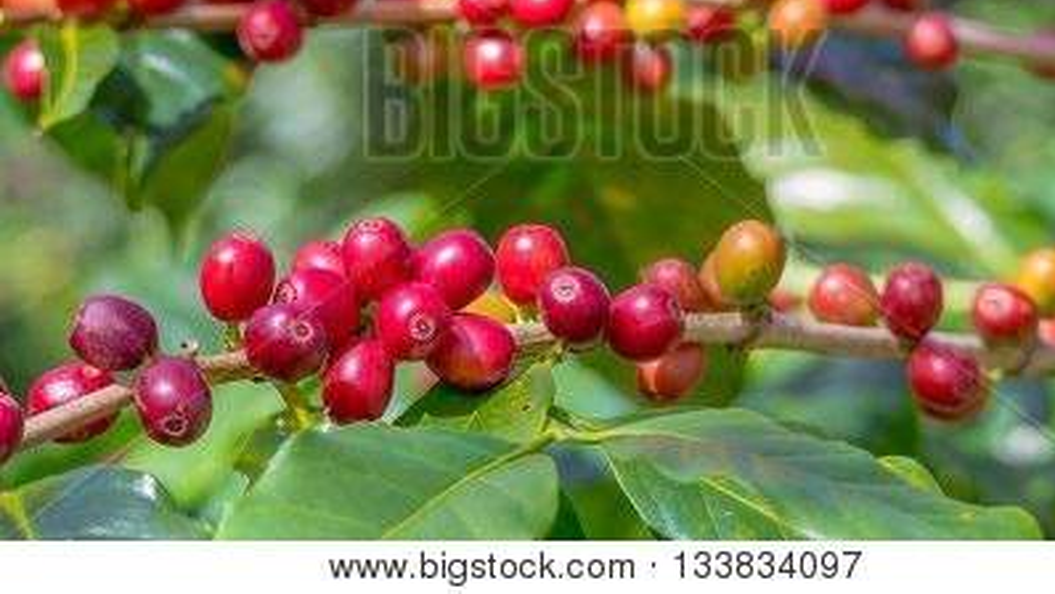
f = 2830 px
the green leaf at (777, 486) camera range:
48.0 cm
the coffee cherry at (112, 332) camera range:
49.6 cm
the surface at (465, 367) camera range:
50.4 cm
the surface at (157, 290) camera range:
85.7 cm
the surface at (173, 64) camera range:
66.1 cm
